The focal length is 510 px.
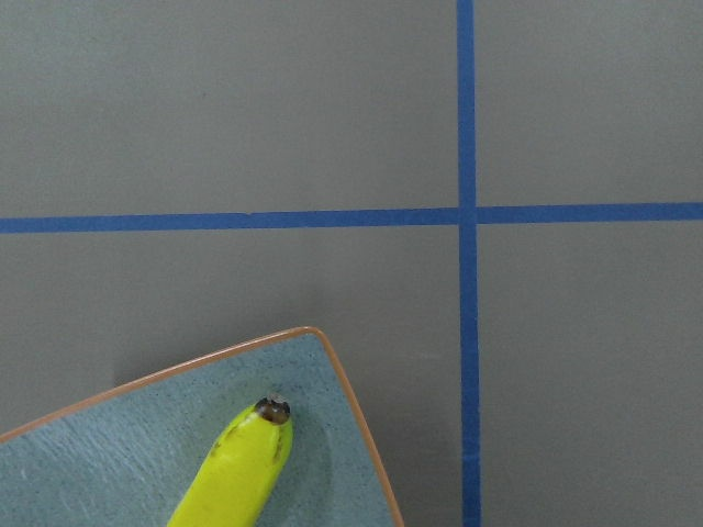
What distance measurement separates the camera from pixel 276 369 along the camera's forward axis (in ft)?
0.820

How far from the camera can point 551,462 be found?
0.937 ft

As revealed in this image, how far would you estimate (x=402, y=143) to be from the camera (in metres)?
0.310

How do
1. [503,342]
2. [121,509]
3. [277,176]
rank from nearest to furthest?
[121,509] < [503,342] < [277,176]

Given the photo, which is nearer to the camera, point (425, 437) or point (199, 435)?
point (199, 435)

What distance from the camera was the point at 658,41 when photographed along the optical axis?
0.971 feet

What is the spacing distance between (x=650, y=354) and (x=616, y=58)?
0.564 feet

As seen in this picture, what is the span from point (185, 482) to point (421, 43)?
0.285m

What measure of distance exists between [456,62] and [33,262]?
30.1cm

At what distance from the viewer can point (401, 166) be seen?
30.9 centimetres

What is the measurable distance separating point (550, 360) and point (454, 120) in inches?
5.98

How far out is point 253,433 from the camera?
234mm

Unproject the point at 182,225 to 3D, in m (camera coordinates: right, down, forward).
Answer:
(-0.107, -0.025, 0.324)

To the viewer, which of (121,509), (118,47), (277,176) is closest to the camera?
(121,509)

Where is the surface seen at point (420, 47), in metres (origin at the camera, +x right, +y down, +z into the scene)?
(0.042, -0.134, 0.314)

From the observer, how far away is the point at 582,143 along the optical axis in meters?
0.297

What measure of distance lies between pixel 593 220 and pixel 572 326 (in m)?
0.062

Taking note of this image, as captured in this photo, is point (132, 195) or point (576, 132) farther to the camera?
point (132, 195)

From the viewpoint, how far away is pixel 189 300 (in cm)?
32.0

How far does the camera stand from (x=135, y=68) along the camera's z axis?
0.337 metres

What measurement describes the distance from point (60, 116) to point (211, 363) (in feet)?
0.703

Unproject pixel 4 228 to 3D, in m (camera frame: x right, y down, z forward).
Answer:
(-0.232, -0.025, 0.340)

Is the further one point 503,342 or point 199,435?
point 503,342
